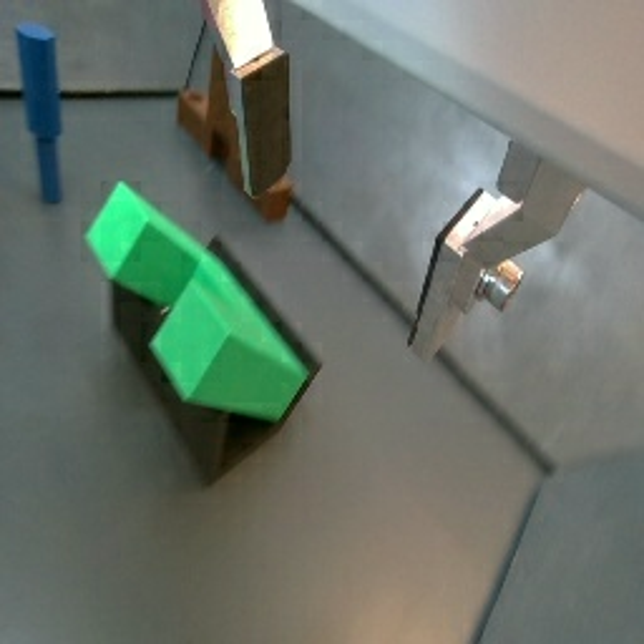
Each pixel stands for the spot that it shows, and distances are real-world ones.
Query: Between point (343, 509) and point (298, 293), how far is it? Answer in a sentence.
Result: The direct distance between point (298, 293) and point (343, 509) works out to 6.4 inches.
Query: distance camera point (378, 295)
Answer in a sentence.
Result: The distance between the lens and point (378, 295) is 15.9 inches.
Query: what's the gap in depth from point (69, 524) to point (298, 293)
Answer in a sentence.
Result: The depth of point (298, 293) minus the depth of point (69, 524) comes out to 6.7 inches.
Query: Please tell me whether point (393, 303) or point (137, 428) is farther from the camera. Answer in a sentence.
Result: Of point (393, 303) and point (137, 428), the more remote from the camera is point (393, 303).
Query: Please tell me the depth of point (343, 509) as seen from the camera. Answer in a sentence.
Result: Point (343, 509) sits 9.7 inches from the camera.
